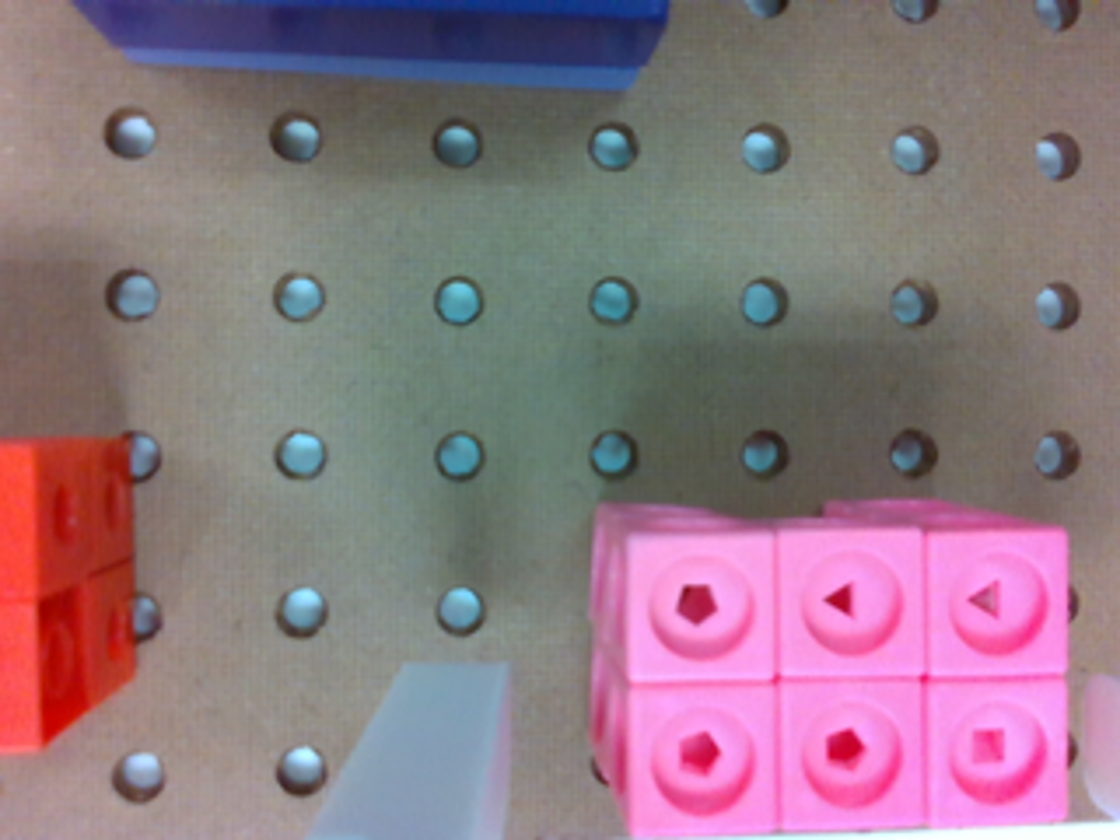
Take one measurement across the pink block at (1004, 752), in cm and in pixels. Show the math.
True size ≈ 1.9 cm
Edges: (929, 752), (1065, 752)
Apparent size = 1065 − 929 = 136 px
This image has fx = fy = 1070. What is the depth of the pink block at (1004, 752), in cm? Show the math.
Depth = focal length × true size ÷ apparent size = 1070 × 1.9 ÷ 136 = 14.9 cm
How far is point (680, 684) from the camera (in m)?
0.14
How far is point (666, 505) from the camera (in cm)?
17.7
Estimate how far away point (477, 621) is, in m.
0.18
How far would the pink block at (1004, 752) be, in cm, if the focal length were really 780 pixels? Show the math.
Depth = focal length × true size ÷ apparent size = 780 × 1.9 ÷ 136 = 10.9 cm
